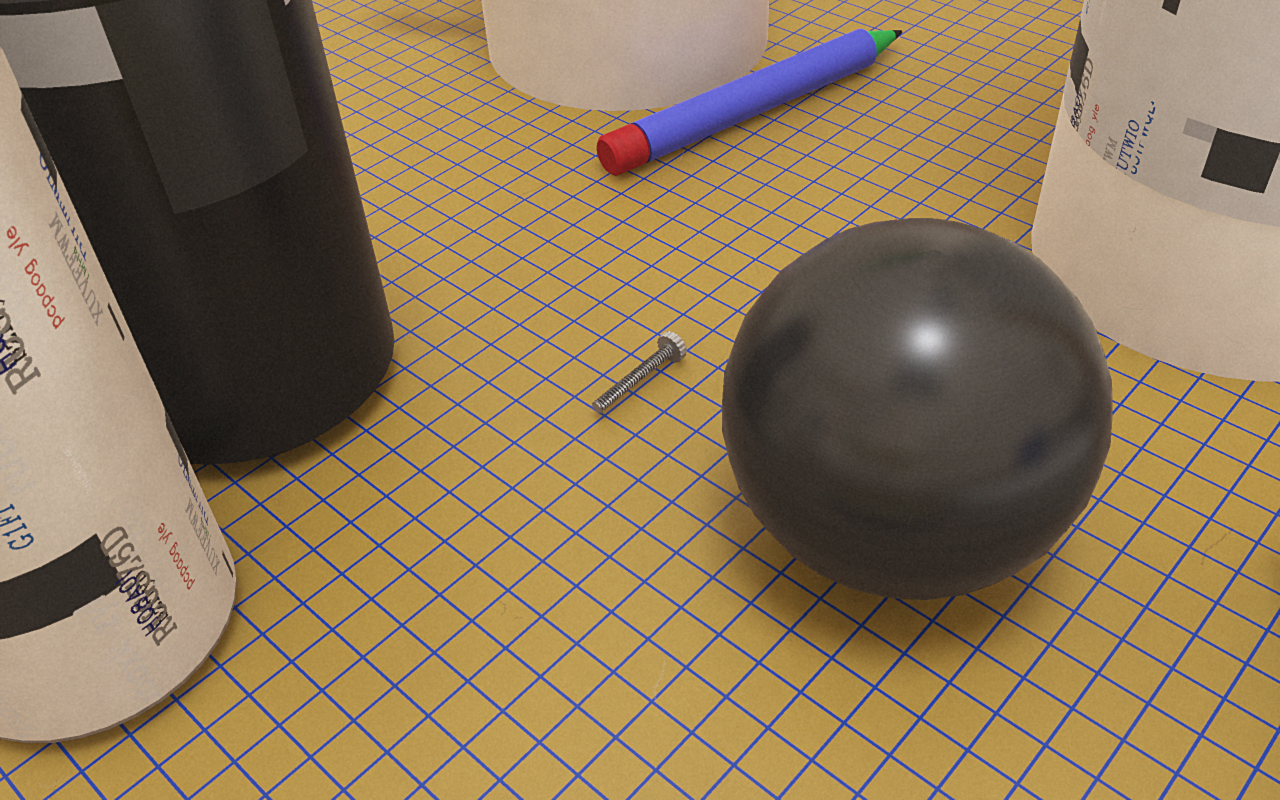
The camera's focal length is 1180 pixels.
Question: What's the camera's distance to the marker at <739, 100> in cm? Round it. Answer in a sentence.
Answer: From the viewpoint of this photo, the marker at <739, 100> is 33 cm away.

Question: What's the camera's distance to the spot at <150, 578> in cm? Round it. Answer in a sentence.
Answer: From the viewpoint of this photo, the spot at <150, 578> is 19 cm away.

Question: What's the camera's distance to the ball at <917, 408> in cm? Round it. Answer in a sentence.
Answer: From the viewpoint of this photo, the ball at <917, 408> is 18 cm away.

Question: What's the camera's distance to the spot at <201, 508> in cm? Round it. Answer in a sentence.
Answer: From the viewpoint of this photo, the spot at <201, 508> is 21 cm away.

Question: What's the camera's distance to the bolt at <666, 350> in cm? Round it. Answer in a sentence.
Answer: From the viewpoint of this photo, the bolt at <666, 350> is 27 cm away.

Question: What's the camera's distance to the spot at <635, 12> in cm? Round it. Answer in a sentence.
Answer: From the viewpoint of this photo, the spot at <635, 12> is 33 cm away.

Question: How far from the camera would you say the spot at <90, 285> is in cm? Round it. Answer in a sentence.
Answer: The spot at <90, 285> appears at a camera distance of 17 cm.

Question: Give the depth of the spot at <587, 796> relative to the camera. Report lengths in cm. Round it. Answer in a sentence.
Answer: Relative to the camera, the spot at <587, 796> sits at a depth of 19 cm.

